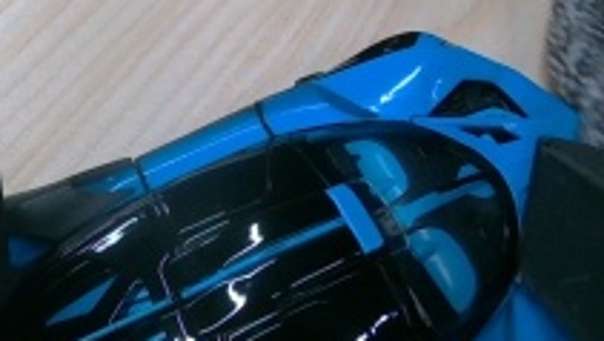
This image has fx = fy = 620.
### How far does the car at (342,219) lie from the point of view of this shot? Round it. Use a full sentence.
The car at (342,219) is at a depth of 9 centimeters.

### What depth does the camera see the surface at (284,32) at? Round it. Use a full sentence.
The image puts the surface at (284,32) at a depth of 16 centimeters.

### Checking: how far is the surface at (510,233) from my camera right now? Round it. Use a full sentence.
The camera sees the surface at (510,233) at a depth of 9 centimeters.

### Along the viewing direction, how far away is the surface at (84,222)? Round it. Use a full sentence.
The scene depth at the surface at (84,222) is 9 centimeters.

